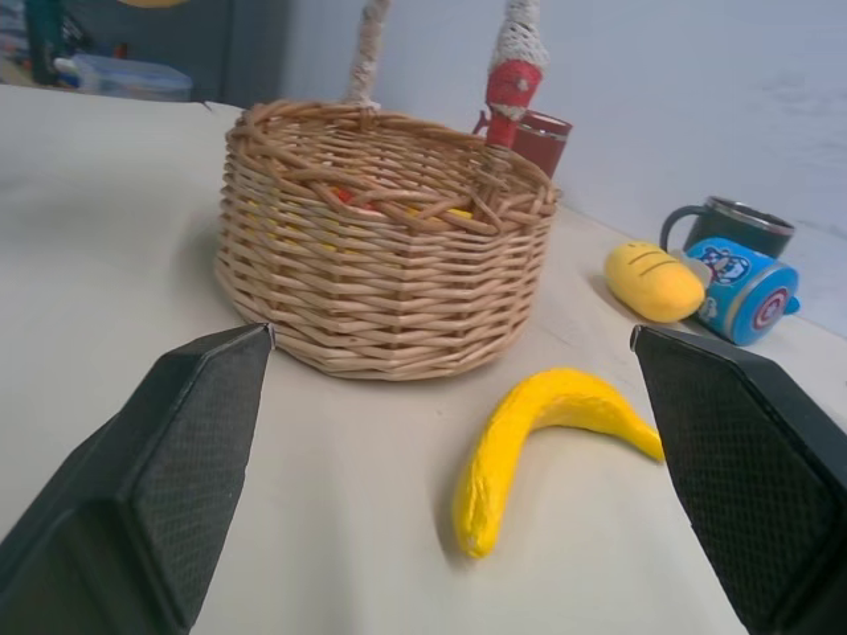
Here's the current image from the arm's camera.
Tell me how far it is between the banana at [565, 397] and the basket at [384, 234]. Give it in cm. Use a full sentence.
The banana at [565, 397] and the basket at [384, 234] are 11.5 centimetres apart.
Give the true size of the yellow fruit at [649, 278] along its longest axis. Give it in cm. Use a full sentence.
End to end, the yellow fruit at [649, 278] spans about 8.5 centimetres.
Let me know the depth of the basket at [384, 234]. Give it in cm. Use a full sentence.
The distance from the camera to the basket at [384, 234] is 22.4 centimetres.
